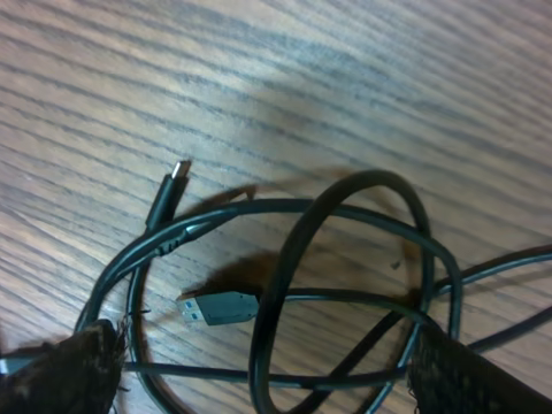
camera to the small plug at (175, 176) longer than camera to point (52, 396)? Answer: Yep
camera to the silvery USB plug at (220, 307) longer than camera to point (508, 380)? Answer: Yep
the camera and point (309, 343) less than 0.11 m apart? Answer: Nope
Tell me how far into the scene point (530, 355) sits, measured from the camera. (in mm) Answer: Roughly 169 mm
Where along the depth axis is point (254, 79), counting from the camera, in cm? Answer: Roughly 14.7 cm
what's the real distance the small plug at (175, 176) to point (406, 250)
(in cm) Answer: Roughly 10.3 cm
